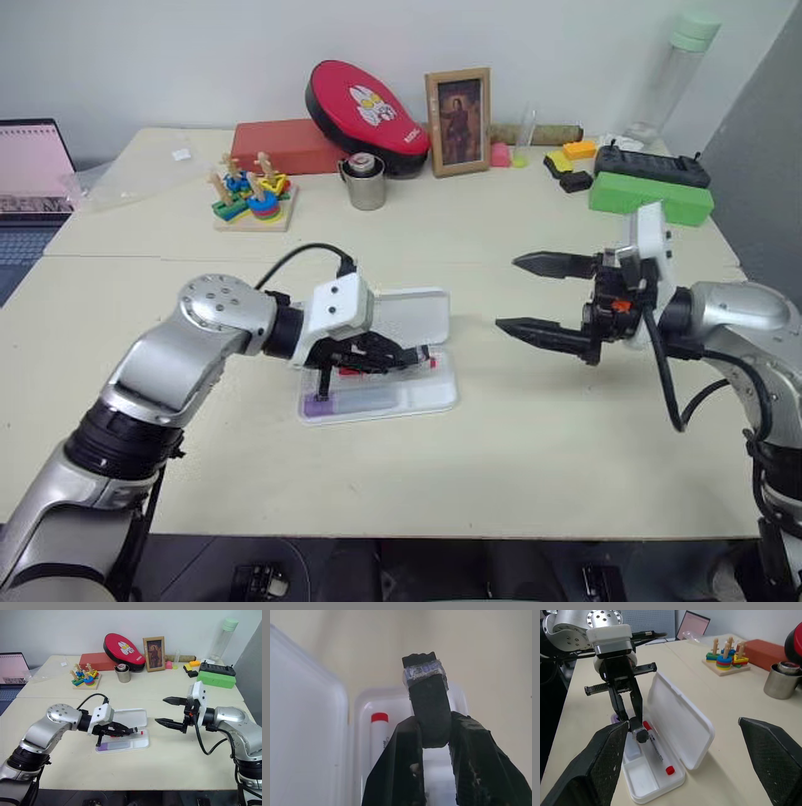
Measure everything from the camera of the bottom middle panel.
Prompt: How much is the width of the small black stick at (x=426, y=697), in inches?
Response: 0.5in

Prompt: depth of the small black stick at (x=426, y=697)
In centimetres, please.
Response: 8.9cm

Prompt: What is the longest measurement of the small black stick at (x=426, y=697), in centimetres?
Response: 3.5cm

